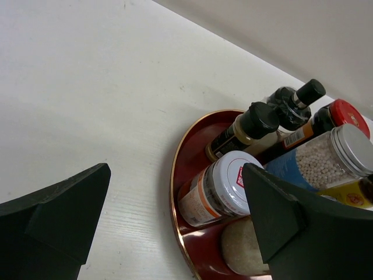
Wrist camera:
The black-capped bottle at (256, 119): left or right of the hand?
right
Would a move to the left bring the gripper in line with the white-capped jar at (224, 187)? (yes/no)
no
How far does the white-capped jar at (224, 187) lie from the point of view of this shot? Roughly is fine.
about 20 centimetres
